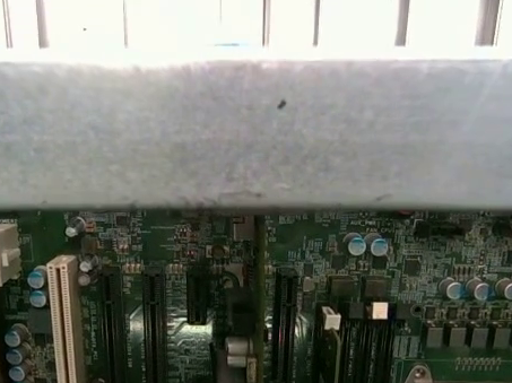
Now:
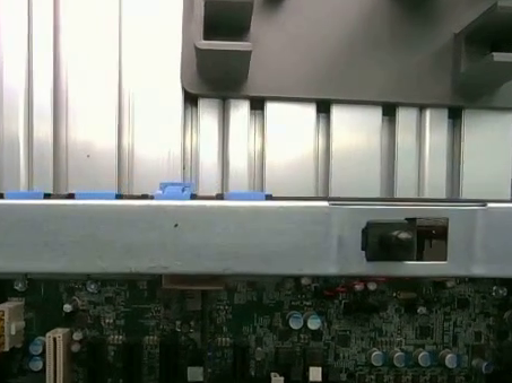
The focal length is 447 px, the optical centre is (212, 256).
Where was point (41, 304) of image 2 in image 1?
[38, 226]
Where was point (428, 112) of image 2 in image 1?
out of view
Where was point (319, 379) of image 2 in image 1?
[384, 316]
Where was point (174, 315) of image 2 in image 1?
[204, 239]
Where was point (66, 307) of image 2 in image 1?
[69, 231]
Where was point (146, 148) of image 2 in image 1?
[161, 17]
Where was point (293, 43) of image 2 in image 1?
out of view
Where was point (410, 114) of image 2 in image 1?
out of view
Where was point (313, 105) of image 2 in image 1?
out of view
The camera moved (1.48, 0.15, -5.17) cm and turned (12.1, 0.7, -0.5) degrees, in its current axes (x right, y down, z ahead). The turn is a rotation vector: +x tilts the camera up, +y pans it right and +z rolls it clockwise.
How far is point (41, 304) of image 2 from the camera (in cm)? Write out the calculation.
Same point in image 1: (38, 226)
Lens distortion: small
Corrected for the turn = (38, 226) rotated by (-12.1, -0.7, 0.5) degrees = (30, 319)
Shift in y = 319 − 304 = 15 px
Pixels from centre = 319 − 256 = 63 px
Depth = (focal length × move down − pixels from centre × move ahead) / shift = (447 × 0.15 − 63 × (-5.17)) / 15 = (67.05 − (-325.71)) / 15 = 392.76 / 15 = 26.2 cm
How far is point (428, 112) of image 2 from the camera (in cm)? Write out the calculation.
Same point in image 1: out of view, so can't triangulate
Depth ≈ 26.5 cm
